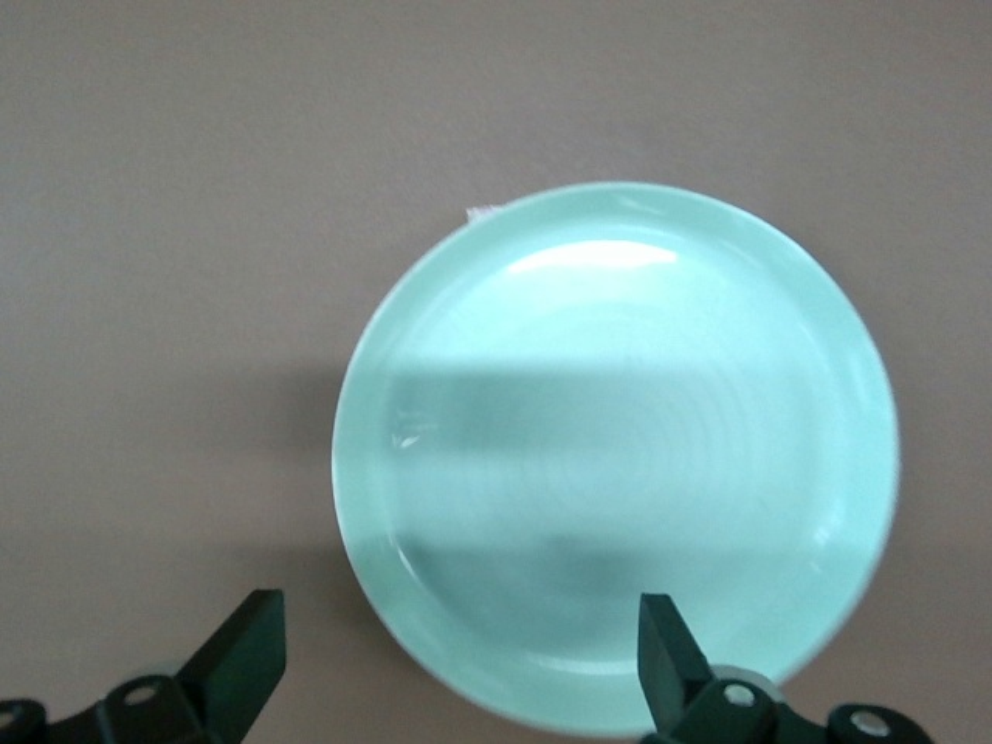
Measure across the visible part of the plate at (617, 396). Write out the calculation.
Real size ≈ 18.8 cm
Opposite edges: (347, 553), (877, 356)
Size in pixels = √((877 - 347)² + (553 - 356)²) = 565 px
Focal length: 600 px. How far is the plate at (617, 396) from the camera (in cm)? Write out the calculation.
Depth = focal length · real size / size in pixels = 600 · 18.8 / 565 = 20.0 cm
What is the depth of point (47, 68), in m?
0.202
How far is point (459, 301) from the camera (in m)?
0.207
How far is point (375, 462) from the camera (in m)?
0.209
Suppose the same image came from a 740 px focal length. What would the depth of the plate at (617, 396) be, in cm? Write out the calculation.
Depth = focal length · real size / size in pixels = 740 · 18.8 / 565 = 24.6 cm
